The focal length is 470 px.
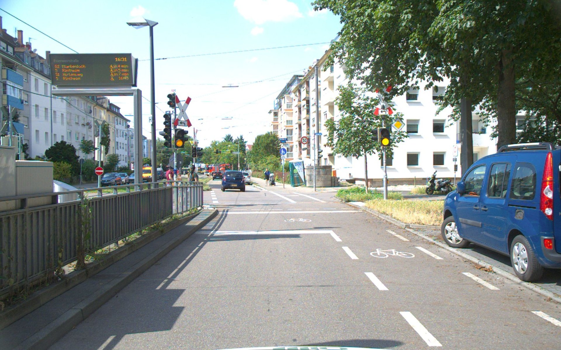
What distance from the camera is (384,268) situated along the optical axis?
731cm

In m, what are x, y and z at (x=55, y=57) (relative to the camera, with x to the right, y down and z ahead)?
(-4.60, -2.19, 9.46)

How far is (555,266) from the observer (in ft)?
20.4

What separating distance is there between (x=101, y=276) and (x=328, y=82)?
52372mm

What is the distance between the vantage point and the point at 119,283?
5865mm

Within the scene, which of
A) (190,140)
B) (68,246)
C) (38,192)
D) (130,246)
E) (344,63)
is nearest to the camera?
(38,192)

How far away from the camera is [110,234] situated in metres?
7.21

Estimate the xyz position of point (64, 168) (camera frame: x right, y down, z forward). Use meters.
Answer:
(-24.84, -0.43, 53.14)

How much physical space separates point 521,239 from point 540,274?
52 cm

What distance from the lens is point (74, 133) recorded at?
7735cm

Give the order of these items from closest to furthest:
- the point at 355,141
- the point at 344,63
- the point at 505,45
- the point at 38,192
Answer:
the point at 38,192, the point at 505,45, the point at 344,63, the point at 355,141

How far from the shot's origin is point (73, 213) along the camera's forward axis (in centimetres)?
593

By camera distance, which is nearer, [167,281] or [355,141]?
[167,281]

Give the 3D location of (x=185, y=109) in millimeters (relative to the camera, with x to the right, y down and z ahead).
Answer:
(-4148, -2494, 19679)

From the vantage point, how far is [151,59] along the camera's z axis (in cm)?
1089

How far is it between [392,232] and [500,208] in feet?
13.9

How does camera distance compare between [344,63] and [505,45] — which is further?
[344,63]

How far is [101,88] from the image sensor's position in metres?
9.69

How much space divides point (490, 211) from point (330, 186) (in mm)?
32500

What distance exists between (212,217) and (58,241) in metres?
9.44

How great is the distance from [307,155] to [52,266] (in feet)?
209

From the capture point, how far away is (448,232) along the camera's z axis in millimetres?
9404

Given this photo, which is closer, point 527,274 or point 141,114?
point 527,274
